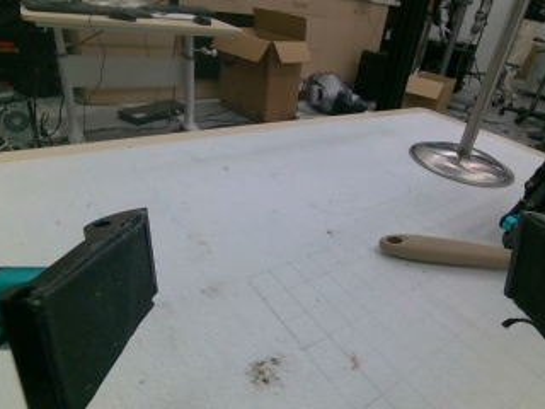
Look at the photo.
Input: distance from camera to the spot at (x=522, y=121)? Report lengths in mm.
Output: 3324 mm.
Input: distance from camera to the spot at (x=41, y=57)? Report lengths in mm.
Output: 2292 mm.
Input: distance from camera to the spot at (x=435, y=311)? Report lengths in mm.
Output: 269 mm.
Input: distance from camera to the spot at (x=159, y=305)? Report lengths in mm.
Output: 248 mm.
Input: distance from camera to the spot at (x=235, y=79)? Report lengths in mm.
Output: 2528 mm.
